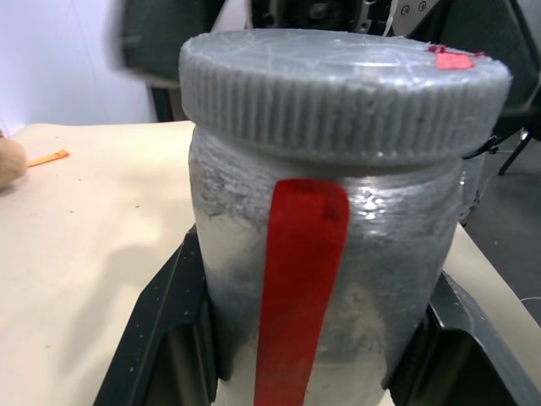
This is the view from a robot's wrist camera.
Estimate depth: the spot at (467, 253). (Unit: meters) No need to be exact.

0.33 m

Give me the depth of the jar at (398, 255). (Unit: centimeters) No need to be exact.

5 cm

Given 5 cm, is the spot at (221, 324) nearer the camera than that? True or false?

false

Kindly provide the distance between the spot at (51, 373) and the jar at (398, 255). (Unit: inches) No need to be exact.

11 in

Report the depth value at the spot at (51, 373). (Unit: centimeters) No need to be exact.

23 cm

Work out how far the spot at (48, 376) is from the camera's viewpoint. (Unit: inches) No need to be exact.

9 in

